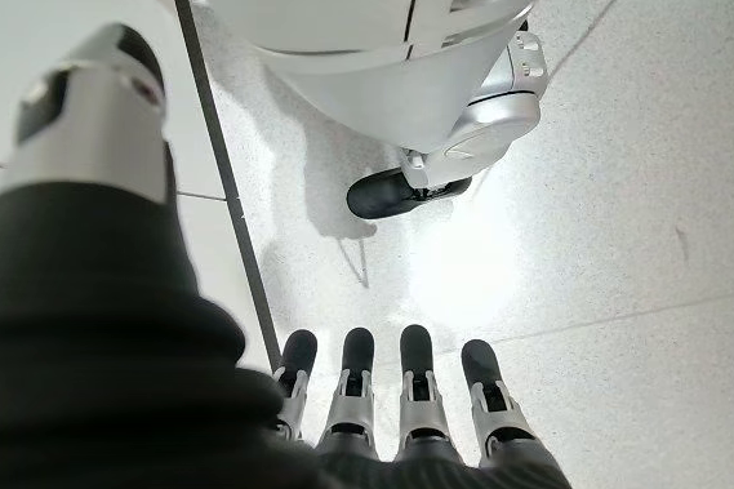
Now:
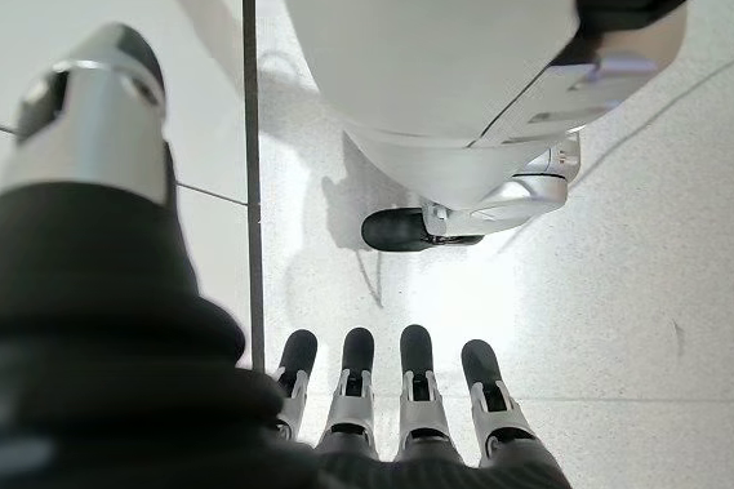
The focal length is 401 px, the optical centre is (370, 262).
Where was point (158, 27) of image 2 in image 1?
[87, 26]
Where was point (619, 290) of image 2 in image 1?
[615, 207]
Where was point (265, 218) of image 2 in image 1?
[247, 211]
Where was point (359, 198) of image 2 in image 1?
[337, 170]
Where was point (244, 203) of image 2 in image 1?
[222, 198]
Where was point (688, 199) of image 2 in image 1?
[667, 100]
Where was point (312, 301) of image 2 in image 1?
[314, 284]
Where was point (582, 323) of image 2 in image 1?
[584, 248]
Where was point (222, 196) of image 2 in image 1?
[198, 195]
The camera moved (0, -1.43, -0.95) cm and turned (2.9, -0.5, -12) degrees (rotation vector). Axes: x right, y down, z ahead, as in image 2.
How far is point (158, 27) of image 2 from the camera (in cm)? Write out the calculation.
In image 1: (87, 26)
Lens distortion: too large to triangulate
Depth ≈ 36.2 cm
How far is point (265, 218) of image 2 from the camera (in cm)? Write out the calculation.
In image 1: (247, 211)
Lens distortion: small
With the camera's turn undone = (247, 211) rotated by (-2.9, 0.5, 12) degrees = (263, 208)
Disparity in y = 208 - 218 = -10 px
Pixels from centre = 208 - 262 = -54 px
Depth = (focal length * move down - pixels from centre * move ahead) / disparity = (401 * (-1.43) - (-54) * (-0.95)) / (-10) = (-573.43 - 51.3) / (-10) = -624.73 / (-10) = 62.5 cm
